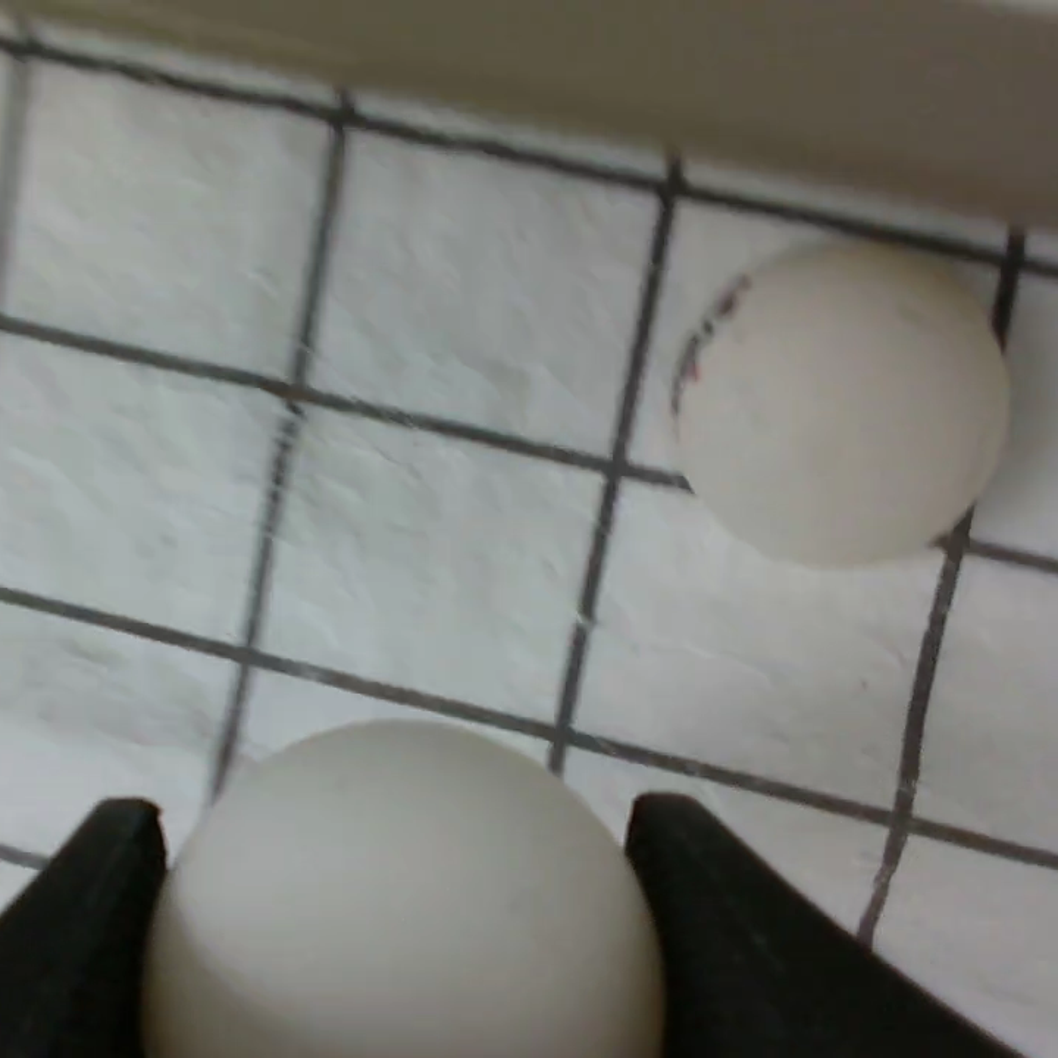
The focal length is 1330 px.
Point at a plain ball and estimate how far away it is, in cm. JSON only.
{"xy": [407, 916], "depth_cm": 9.2}
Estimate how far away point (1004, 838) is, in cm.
19.1
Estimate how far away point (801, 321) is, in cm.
15.8
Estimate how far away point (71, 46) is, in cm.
19.6
